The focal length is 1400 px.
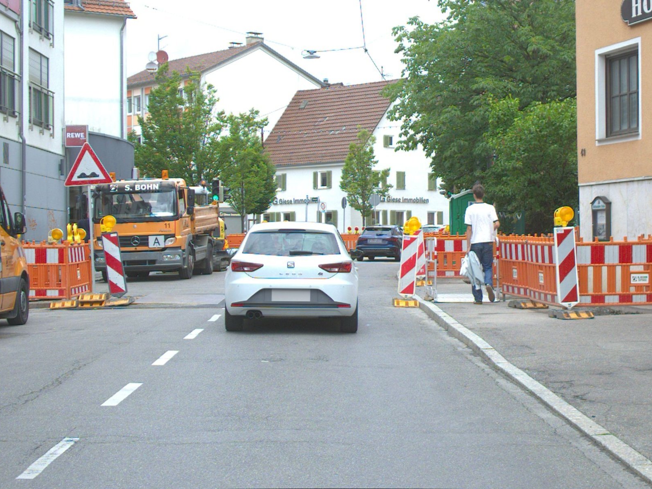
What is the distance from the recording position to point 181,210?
35.7m

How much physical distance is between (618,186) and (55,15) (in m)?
23.2

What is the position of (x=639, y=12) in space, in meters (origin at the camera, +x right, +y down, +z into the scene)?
(5.04, -3.71, 22.43)

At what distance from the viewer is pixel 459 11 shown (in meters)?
37.3

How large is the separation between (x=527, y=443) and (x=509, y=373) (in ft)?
14.6

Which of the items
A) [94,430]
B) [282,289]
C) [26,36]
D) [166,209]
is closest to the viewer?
[94,430]

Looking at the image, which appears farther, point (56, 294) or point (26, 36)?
point (26, 36)

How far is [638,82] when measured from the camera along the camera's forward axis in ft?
75.5

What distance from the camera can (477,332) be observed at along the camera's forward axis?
17.6 metres

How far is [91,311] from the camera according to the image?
2285cm

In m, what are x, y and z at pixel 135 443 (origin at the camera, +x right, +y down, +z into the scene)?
(-1.28, 1.33, 9.38)

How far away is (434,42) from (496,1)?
199cm

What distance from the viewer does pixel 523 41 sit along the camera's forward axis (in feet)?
113

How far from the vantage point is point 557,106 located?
31.0 metres

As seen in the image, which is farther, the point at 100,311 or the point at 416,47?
the point at 416,47

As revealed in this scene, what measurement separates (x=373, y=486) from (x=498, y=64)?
2741 cm

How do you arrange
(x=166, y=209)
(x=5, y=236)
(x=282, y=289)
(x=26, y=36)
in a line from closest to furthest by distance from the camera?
(x=282, y=289)
(x=5, y=236)
(x=166, y=209)
(x=26, y=36)

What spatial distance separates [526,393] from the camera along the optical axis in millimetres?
12369

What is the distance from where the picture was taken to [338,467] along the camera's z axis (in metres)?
8.53

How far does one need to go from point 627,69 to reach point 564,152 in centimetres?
686

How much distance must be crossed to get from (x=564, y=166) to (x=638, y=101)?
25.3ft

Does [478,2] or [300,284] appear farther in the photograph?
[478,2]

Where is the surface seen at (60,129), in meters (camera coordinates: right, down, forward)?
(-8.09, -3.47, 42.51)
